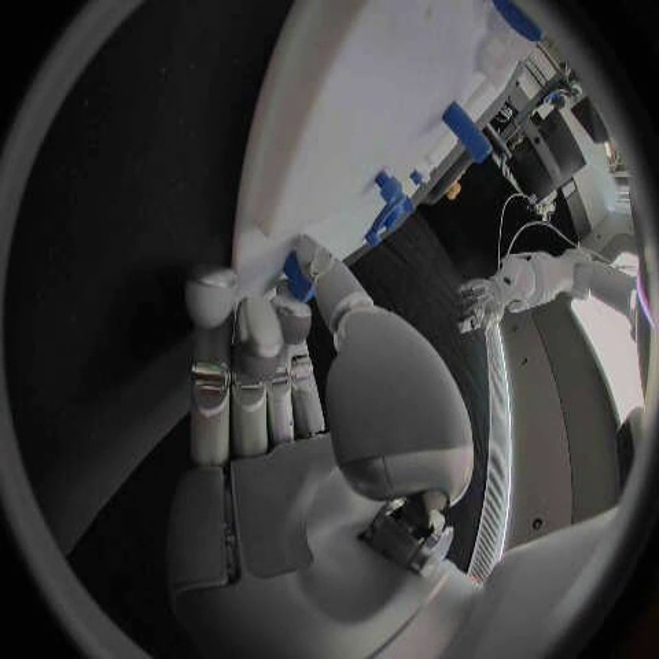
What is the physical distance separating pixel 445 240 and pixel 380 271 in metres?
1.756

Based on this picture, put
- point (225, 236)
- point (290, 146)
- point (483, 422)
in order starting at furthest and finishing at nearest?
point (483, 422)
point (225, 236)
point (290, 146)

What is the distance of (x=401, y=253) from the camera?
1.469 m

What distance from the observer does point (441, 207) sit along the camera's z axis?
6.728 ft

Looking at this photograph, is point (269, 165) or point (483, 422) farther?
point (483, 422)

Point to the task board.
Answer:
[357,125]

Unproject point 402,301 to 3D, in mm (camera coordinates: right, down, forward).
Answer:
(550, -162, 1222)

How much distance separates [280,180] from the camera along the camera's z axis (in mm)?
43

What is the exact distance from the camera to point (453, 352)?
1.374 meters

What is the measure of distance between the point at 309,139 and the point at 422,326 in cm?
139.2

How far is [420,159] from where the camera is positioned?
0.145 metres

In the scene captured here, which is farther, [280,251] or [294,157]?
[280,251]

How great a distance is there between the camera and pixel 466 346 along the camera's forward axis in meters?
1.550

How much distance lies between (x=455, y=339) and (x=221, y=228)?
187.5 centimetres

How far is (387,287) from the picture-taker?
118.8cm

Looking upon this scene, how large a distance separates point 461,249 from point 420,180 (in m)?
2.744

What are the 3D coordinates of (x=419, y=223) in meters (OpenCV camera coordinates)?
(1.213, -1.093, 2.035)

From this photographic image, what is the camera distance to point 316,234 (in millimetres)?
114
